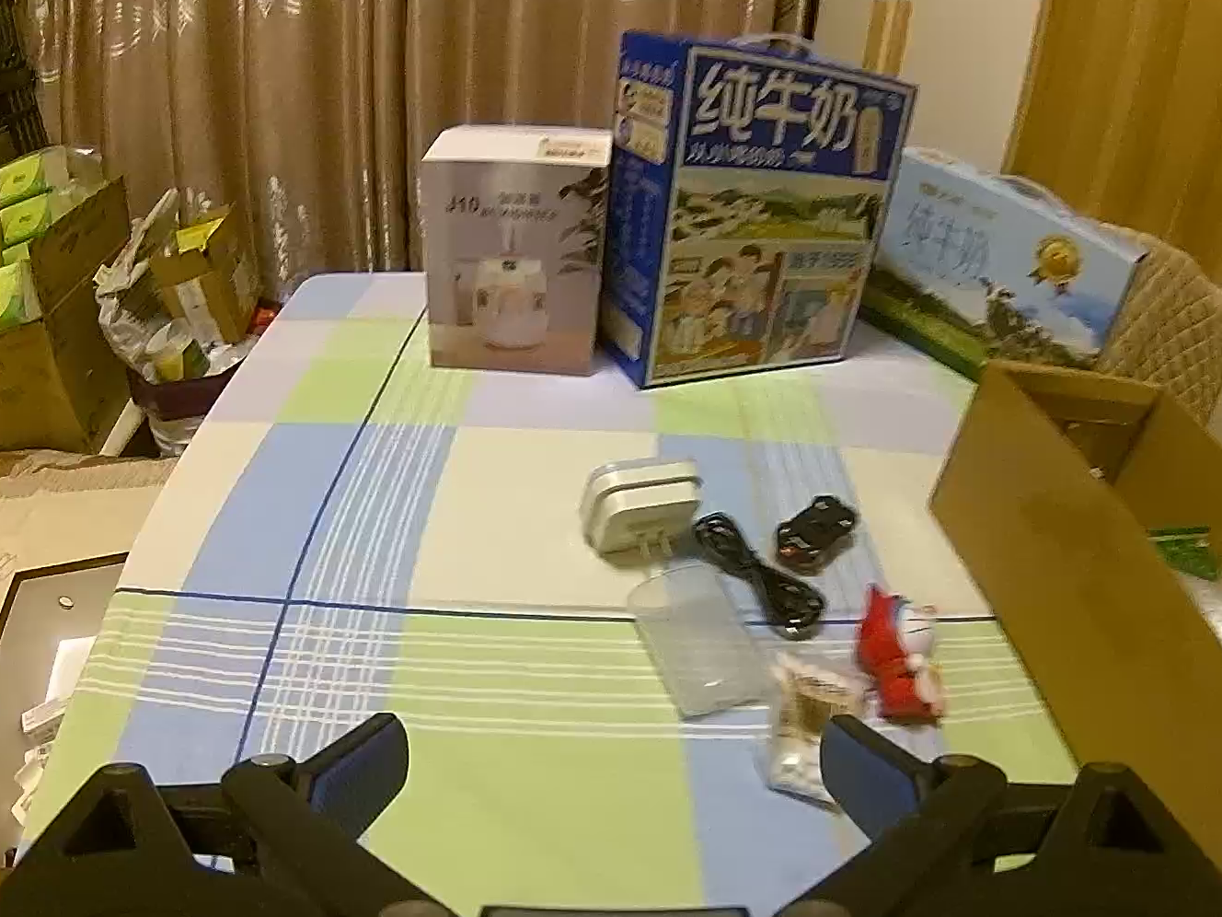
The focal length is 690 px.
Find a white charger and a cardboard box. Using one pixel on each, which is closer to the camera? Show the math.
White charger: pixel (636, 502), depth ≈ 36.6 cm
Cardboard box: pixel (754, 165), depth ≈ 42.8 cm
Comparison: 36.6 < 42.8
Closer: white charger
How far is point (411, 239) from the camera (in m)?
1.396
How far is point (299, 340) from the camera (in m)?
0.554
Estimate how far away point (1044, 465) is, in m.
0.340
